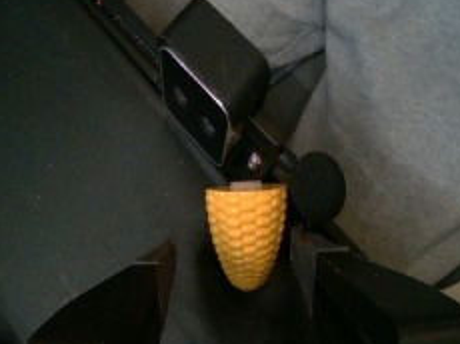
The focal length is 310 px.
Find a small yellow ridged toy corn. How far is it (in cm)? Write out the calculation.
Location: (247, 237)
Edge pixels: (213, 236), (283, 236)
Apparent span = 283 − 213 = 70 px
True span ≈ 3.2 cm
Distance = focal length × true span ÷ apparent span = 310 × 3.2 ÷ 70 = 14.2 cm
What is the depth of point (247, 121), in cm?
14.1
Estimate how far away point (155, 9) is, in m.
0.361
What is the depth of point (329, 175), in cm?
13.4
